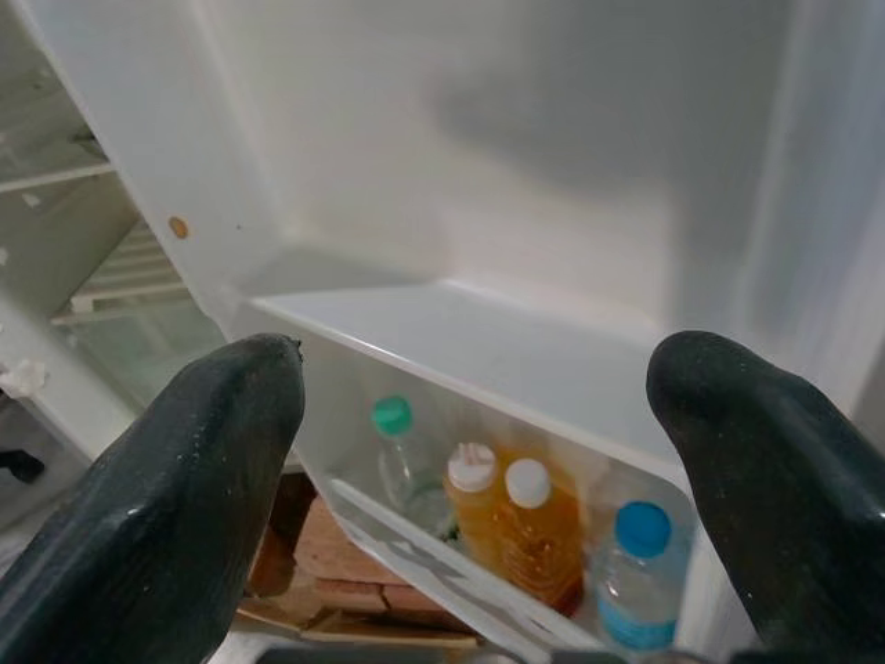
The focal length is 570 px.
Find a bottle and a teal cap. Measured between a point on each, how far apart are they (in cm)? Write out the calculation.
Bottle: pixel (539, 524), depth: about 40.6 cm
Teal cap: pixel (392, 414), depth: about 42.9 cm
Gap across the image: about 13.3 cm
Depth gap = 42.9 - 40.6 = 2.3 cm
Distance = sqrt(gap across the image^2 + depth gap^2) = sqrt(13.3^2 + 2.3^2) = 13.5 cm
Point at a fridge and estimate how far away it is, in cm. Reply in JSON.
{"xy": [477, 199], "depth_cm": 28.5}
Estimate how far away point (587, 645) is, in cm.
39.1
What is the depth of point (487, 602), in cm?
44.5
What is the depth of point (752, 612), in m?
0.076
